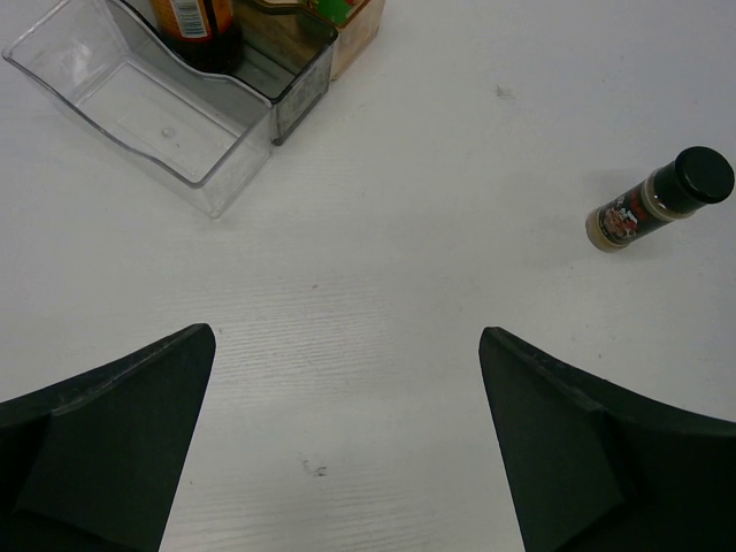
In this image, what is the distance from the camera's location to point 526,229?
1.222ft

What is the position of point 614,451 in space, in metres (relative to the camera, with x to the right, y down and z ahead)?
(0.040, 0.027, 0.071)

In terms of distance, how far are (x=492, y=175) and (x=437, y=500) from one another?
0.260 metres

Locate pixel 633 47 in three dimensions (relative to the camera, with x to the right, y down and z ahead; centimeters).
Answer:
(26.9, -23.5, 44.2)

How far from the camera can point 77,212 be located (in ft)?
1.080

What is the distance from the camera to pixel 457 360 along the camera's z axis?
33.6 centimetres

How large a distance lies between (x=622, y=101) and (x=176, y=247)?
42.1cm

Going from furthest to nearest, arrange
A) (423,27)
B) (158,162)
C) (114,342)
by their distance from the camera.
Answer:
(423,27) → (114,342) → (158,162)

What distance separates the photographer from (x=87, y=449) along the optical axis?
3.26 inches

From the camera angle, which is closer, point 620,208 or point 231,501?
point 231,501

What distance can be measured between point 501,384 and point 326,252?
234 millimetres

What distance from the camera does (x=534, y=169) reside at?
0.389 metres

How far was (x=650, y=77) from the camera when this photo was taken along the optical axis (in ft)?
1.424

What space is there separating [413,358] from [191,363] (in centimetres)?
22.1

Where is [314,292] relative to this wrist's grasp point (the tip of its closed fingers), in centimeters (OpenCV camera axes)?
(-3.0, -1.0, 18.6)

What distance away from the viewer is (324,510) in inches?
11.72

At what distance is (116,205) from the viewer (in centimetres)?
33.4

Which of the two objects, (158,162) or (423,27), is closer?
(158,162)

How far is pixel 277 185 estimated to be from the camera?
0.354 m

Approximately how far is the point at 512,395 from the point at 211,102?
33.2 cm

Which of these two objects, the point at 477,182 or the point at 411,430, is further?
the point at 477,182

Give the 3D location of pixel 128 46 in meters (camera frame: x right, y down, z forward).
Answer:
(-0.186, -0.188, 0.353)

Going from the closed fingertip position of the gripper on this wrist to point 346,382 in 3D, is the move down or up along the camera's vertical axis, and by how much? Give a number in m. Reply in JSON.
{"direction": "down", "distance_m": 0.054}

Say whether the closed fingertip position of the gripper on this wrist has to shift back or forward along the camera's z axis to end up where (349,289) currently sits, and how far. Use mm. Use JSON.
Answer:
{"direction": "forward", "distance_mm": 190}

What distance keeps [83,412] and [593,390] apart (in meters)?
0.098

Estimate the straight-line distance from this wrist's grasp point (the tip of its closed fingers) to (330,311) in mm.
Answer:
185

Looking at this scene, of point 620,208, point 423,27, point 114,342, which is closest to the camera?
point 114,342
